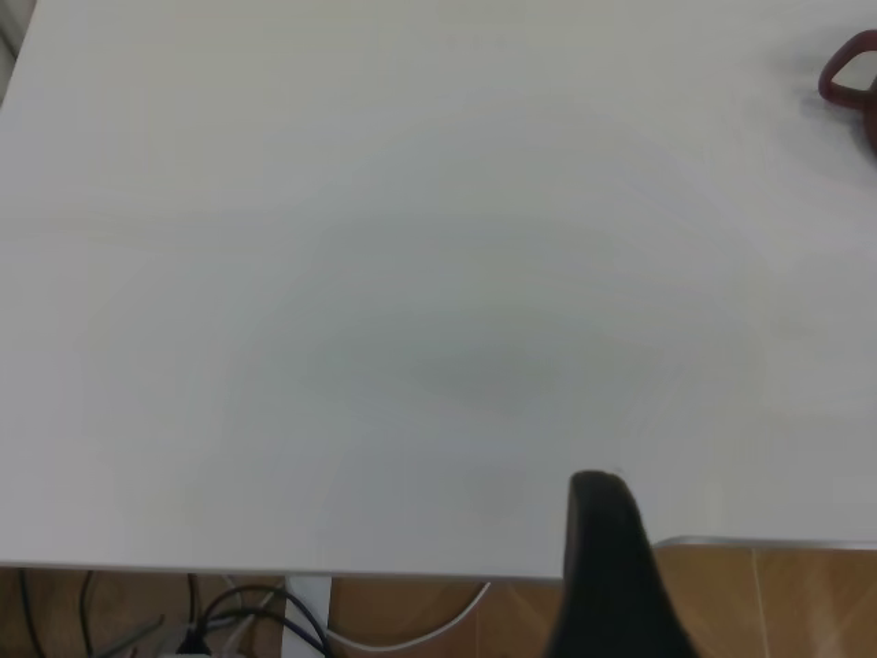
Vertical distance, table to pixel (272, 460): 0.0 centimetres
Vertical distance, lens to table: 47.7 centimetres
